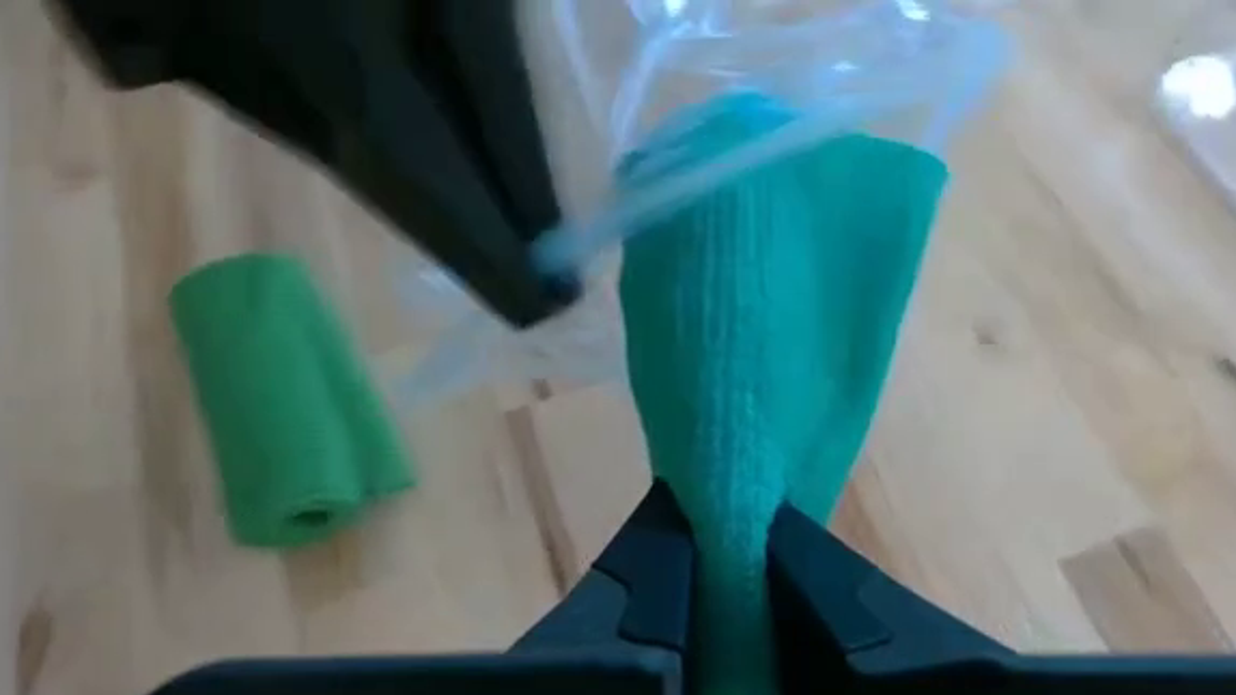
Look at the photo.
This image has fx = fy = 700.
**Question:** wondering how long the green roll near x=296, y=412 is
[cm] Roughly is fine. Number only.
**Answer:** 11

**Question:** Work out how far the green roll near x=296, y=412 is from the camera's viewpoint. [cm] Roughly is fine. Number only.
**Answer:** 23

